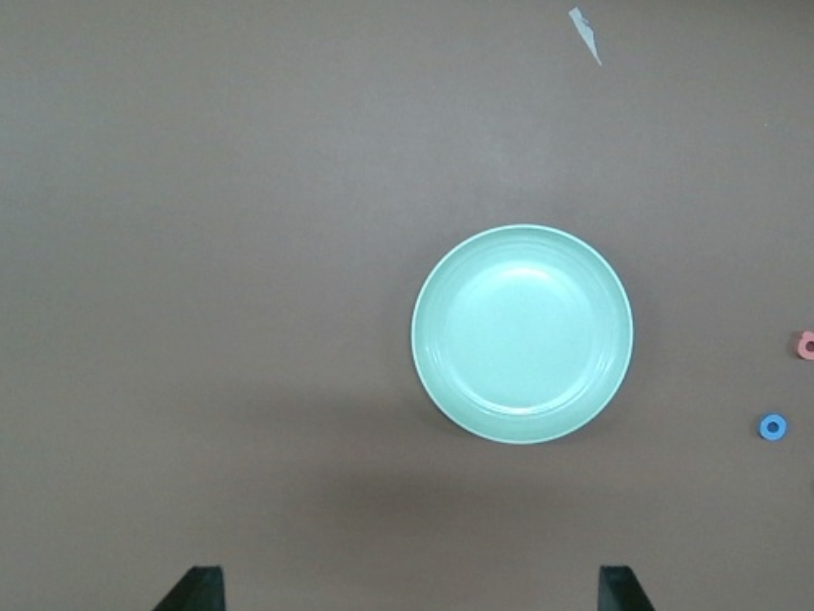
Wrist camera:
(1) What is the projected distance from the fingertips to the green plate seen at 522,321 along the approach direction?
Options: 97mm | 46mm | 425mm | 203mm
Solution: 425mm
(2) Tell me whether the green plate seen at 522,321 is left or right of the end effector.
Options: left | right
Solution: right
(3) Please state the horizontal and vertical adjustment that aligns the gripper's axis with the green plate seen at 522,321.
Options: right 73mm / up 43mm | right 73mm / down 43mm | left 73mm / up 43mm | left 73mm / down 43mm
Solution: right 73mm / up 43mm
